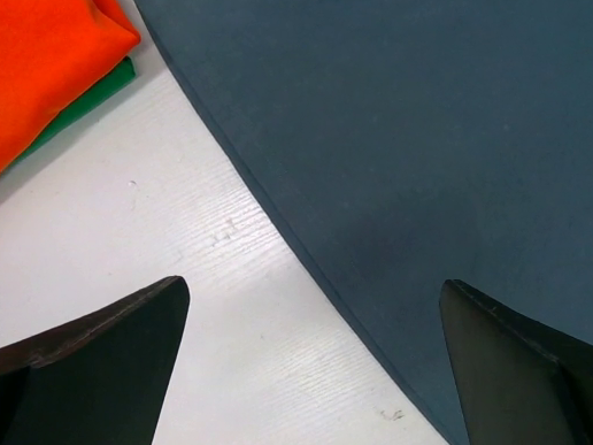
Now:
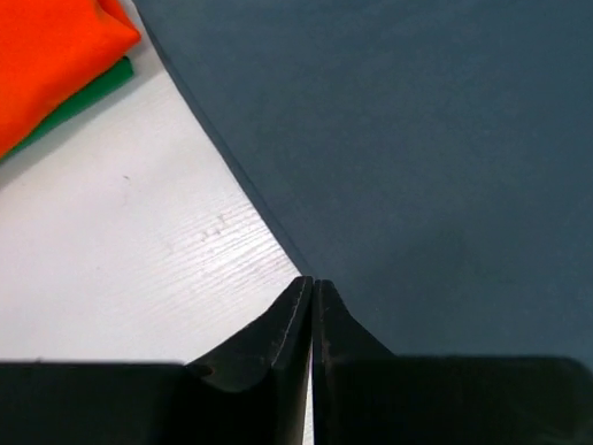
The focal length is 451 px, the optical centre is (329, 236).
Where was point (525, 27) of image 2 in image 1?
[550, 12]
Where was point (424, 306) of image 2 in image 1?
[440, 310]
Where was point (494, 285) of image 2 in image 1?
[513, 289]
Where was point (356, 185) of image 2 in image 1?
[369, 187]
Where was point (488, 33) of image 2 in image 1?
[510, 20]
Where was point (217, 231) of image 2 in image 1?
[227, 236]
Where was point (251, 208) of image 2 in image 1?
[260, 212]
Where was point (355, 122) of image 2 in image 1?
[367, 120]
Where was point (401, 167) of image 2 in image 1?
[416, 167]
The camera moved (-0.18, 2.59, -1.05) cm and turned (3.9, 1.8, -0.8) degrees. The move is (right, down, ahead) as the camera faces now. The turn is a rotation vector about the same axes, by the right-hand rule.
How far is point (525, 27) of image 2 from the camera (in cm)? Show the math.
Same point in image 1: (550, 12)
Lens distortion: small
With the camera's turn undone = (550, 12) rotated by (-3.9, -1.8, 0.8) degrees = (529, 55)
Disparity in y = 55 - 27 = 28 px
Pixels from centre = 55 - 236 = -181 px
Depth = (focal length * move down - pixels from centre * move ahead) / disparity = (451 * 2.59 - (-181) * (-1.05)) / 28 = (1168.09 - 190.05) / 28 = 978.04 / 28 = 34.9 cm
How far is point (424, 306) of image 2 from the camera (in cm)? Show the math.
Same point in image 1: (440, 310)
Lens distortion: small
With the camera's turn undone = (440, 310) rotated by (-3.9, -1.8, 0.8) degrees = (425, 343)
Disparity in y = 343 - 306 = 37 px
Pixels from centre = 343 - 236 = 107 px
Depth = (focal length * move down - pixels from centre * move ahead) / disparity = (451 * 2.59 - 107 * (-1.05)) / 37 = (1168.09 - (-112.35)) / 37 = 1280.44 / 37 = 34.6 cm
